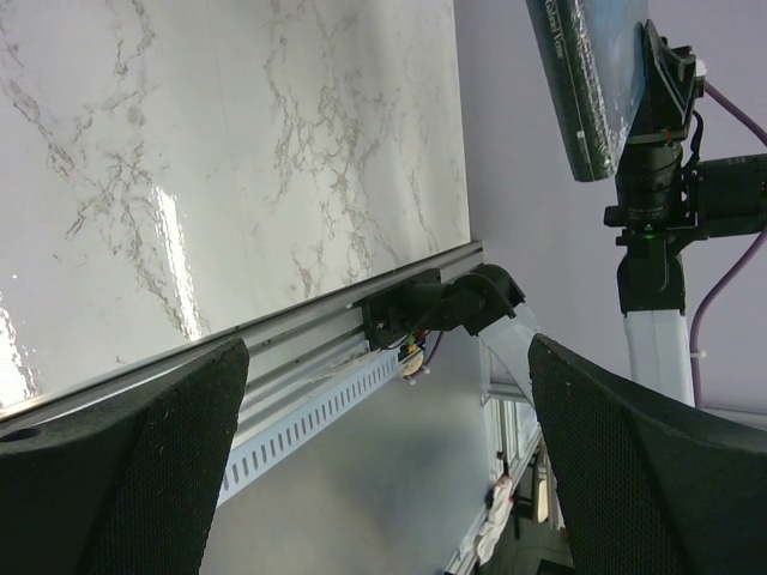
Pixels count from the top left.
How long is a straight line from the fingertips to the dark blue book? Round it.
Answer:
21 centimetres
